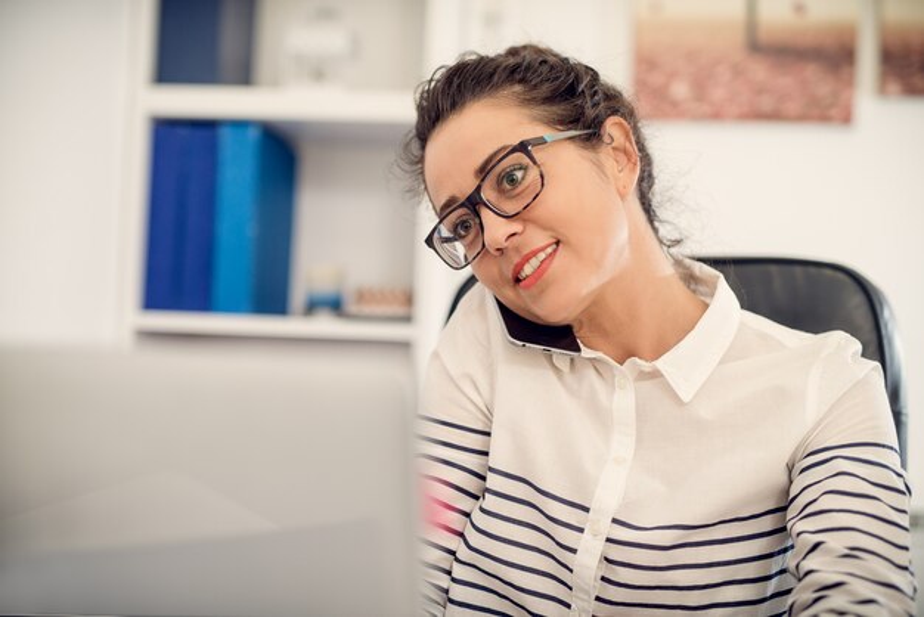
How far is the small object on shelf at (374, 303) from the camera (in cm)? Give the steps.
Endpoints: (345, 303), (412, 305)
Real span ≈ 16.0 cm
Apparent span = sqrt((412 - 345)^2 + (305 - 303)^2) = 67 px
Focal length ≈ 730 px
Distance from the camera = focal length * real span / apparent span = 730 * 16.0 / 67 = 174.3 cm
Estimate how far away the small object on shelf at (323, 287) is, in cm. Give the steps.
Endpoints: (323, 265), (323, 311)
Real span ≈ 11.2 cm
Apparent span = 311 - 265 = 46 px
Distance from the camera = focal length * real span / apparent span = 730 * 11.2 / 46 = 177.7 cm
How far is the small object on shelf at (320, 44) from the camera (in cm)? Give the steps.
Endpoints: (320, 4), (320, 84)
Real span ≈ 19.2 cm
Apparent span = 84 - 4 = 80 px
Distance from the camera = focal length * real span / apparent span = 730 * 19.2 / 80 = 175.2 cm
